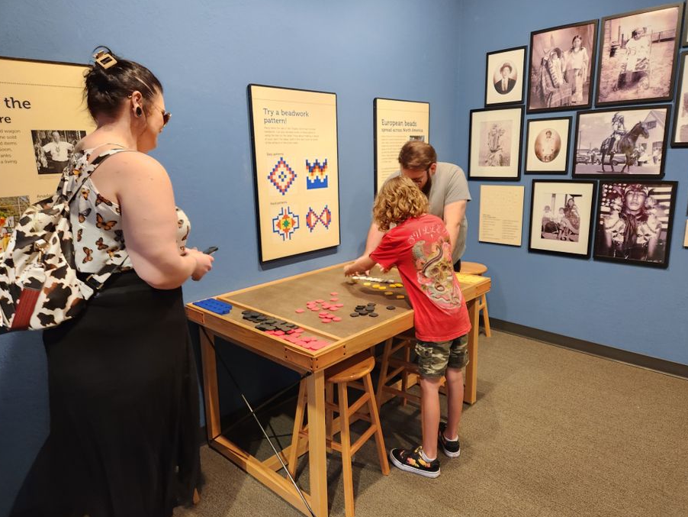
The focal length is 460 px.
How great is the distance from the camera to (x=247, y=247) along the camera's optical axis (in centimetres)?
236

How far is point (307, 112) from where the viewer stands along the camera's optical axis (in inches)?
98.1

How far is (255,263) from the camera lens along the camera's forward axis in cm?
241

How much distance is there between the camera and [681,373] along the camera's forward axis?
2.86 metres

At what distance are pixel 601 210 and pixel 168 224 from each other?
2.84 m

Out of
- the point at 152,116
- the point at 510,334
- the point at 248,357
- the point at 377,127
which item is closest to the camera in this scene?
the point at 152,116

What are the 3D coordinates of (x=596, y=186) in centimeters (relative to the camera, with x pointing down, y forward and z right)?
(-47, 303, 164)

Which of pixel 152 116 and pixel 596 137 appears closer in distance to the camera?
pixel 152 116

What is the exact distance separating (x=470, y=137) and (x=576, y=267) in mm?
1236

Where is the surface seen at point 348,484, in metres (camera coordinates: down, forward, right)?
(0.89, 1.82, 0.02)

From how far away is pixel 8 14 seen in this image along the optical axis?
1.55 metres

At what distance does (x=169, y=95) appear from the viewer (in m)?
1.97

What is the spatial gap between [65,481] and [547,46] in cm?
345

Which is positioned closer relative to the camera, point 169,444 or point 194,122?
point 169,444

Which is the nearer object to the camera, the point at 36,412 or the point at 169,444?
the point at 169,444

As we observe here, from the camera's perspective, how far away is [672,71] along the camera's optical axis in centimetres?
265

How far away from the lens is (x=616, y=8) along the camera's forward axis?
2782 mm

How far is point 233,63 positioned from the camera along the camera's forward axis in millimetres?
2162

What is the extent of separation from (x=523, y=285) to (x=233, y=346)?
2226 millimetres

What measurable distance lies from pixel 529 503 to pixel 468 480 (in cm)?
25

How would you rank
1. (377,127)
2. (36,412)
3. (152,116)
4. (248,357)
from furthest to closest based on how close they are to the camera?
(377,127) > (248,357) > (36,412) > (152,116)

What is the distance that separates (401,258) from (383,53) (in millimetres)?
1656

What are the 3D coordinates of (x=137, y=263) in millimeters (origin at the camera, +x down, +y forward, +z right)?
(14, 1180, -527)
